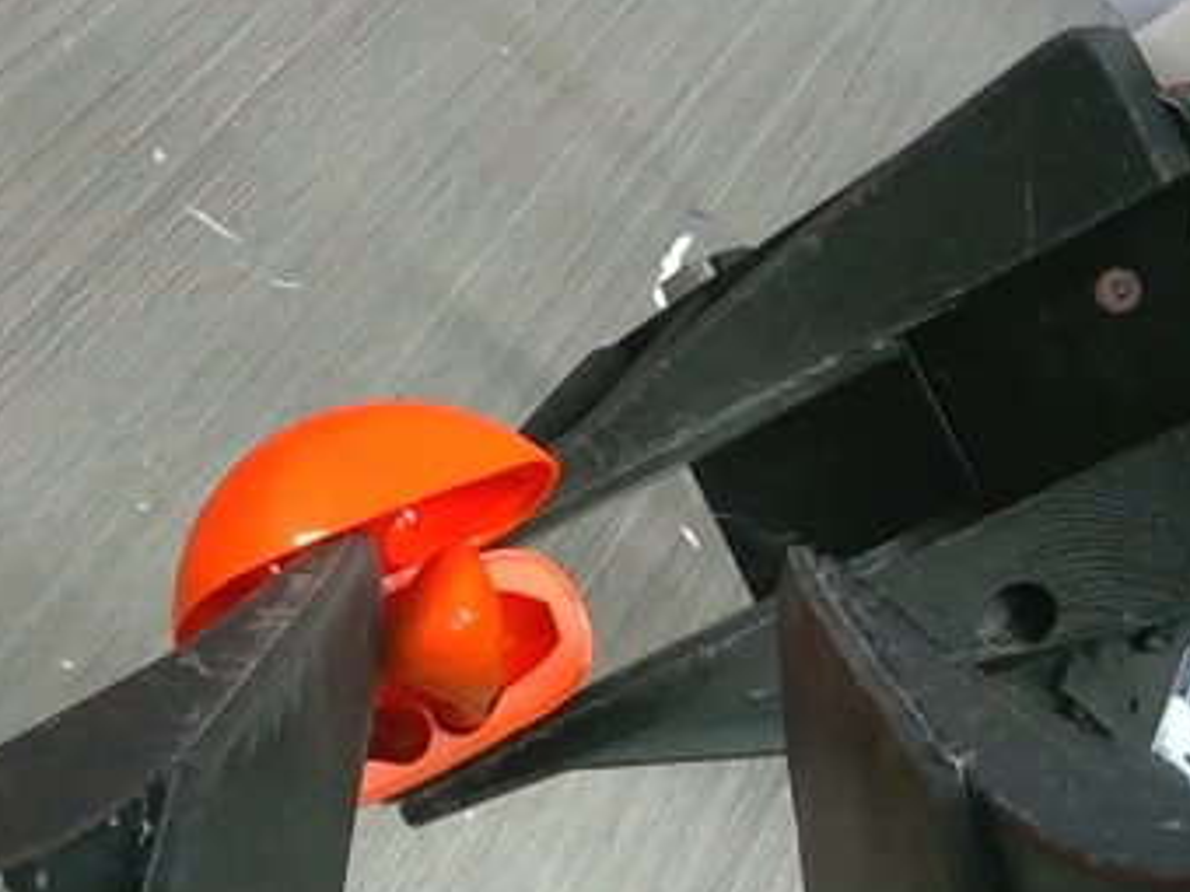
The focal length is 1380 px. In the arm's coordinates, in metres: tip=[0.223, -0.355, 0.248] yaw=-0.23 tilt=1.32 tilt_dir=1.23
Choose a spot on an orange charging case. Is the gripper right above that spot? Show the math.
Orange charging case: at (425, 477)
Spot straight below the gripper: (516, 603)
Error right in the picture ≈ -0.017 m
Error up in the picture ≈ 0.007 m
Picture right, in the arm's axes = (cos(yaw), sin(yaw)) = (cos(-0.23), sin(-0.23)) = (0.974, -0.228)
Picture up, in the arm's axes = (-sin(yaw), cos(yaw)) = (0.228, 0.974)
Move = error right × picture right + error up × picture up = -0.017 × (0.974, -0.228) + 0.007 × (0.228, 0.974) = (-0.015, 0.011) m
Goal = tip + move = (0.223, -0.355) + (-0.015, 0.011) = (0.208, -0.344) m
Length of the move = √((-0.015)² + 0.011²) = 0.019 m
Lined up (within 0.02 m)? 0.019 < 0.02, so yes
